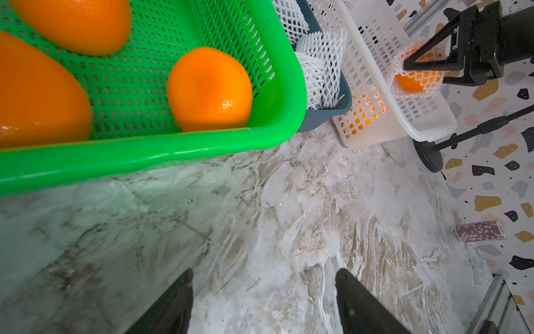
What lateral and vertical jog brings the TCP onto the line toward the bare orange at (88, 27) (inches)? Tell me briefly. -> Go 5.0in to the left and 4.5in up.
Starting from the current fingertip position, how should the arm move in the gripper frame to reach the green basket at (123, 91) (inches)? Tell me briefly. -> Should be 5.1in to the left, 2.9in up and 4.9in forward.
Along the gripper's pointing direction, how far is the fingertip plane from the bare orange at (88, 27) (inches)? Tell me briefly. -> 4.1in more.
